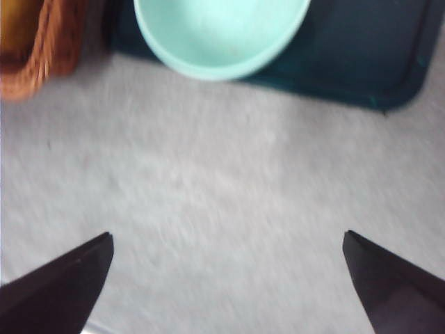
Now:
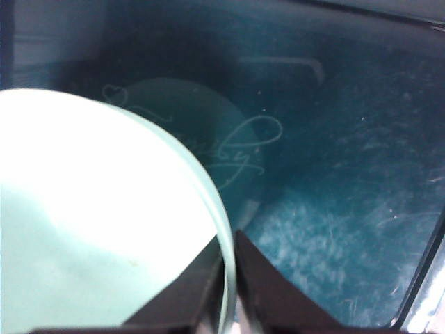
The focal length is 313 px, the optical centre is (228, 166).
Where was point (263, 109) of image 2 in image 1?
out of view
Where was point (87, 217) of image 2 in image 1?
[206, 20]
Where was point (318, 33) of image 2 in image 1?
out of view
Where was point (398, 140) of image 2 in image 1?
out of view
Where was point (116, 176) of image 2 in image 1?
out of view
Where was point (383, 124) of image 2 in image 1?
out of view
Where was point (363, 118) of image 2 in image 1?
out of view
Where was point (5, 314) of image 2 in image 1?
[163, 42]
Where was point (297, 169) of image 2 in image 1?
out of view
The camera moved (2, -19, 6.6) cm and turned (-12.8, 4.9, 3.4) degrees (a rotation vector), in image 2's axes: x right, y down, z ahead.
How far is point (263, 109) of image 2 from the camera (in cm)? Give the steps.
Same point in image 1: out of view, so can't triangulate
Estimated depth ~ 13.5 cm
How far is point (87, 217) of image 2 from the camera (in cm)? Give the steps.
Same point in image 1: (206, 20)
Lens distortion: small
With the camera's turn undone = (206, 20) rotated by (12.8, -4.9, -3.4) degrees = (161, -77)
Parallax in y = -77 - 217 = -294 px
Pixels from centre = -77 - 166 = -243 px
Depth = (focal length * move down - pixels from centre * move ahead) / parallax = (313 * (-19) - (-243) * 6.6) / (-294) = (-5947 - (-1603.8)) / (-294) = -4343.2 / (-294) = 14.8 cm
